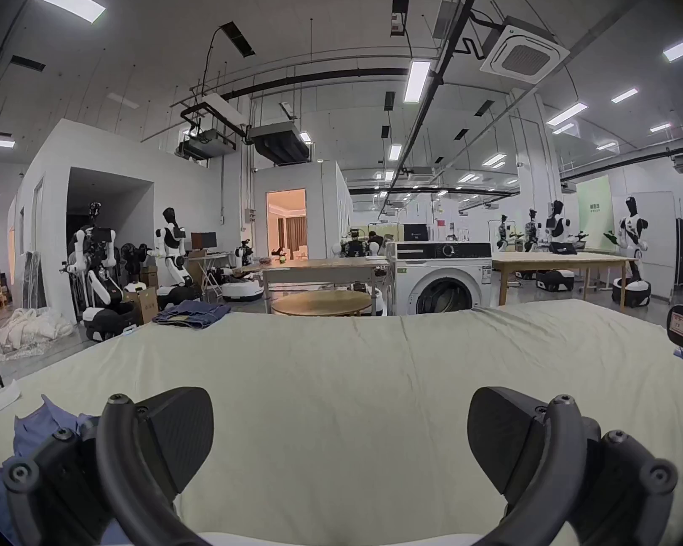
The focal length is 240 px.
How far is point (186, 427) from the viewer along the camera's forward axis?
6.9 centimetres

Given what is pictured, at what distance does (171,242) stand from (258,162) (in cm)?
436.1

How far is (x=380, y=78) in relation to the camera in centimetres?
498.4

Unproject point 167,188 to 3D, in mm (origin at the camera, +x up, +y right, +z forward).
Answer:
(1769, -3603, 3925)

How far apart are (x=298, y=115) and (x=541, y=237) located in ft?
24.659

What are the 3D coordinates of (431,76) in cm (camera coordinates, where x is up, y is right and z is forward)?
(328.7, 151.8, 294.3)

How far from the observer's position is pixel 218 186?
5.474 meters

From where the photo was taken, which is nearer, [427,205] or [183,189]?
[183,189]

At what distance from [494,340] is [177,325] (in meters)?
1.050

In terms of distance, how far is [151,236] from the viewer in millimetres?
3661

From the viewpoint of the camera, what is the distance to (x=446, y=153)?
817.5 centimetres

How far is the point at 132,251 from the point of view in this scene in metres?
3.212

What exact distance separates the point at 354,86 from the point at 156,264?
21.629ft

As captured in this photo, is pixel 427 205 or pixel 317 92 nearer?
pixel 317 92

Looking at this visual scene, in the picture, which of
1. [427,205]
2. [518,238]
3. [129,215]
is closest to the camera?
[129,215]

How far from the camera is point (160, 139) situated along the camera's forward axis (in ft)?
14.330

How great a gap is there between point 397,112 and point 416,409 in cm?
861.0

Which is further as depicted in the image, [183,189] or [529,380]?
[183,189]

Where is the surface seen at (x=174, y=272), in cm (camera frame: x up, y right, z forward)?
(1.0, -245.8, 298.8)

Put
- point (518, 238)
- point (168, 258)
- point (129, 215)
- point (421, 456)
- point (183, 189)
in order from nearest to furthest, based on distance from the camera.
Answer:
point (421, 456) < point (168, 258) < point (129, 215) < point (183, 189) < point (518, 238)

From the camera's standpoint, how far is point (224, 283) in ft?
12.401

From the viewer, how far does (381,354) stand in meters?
0.574

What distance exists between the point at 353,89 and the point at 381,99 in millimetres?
1027
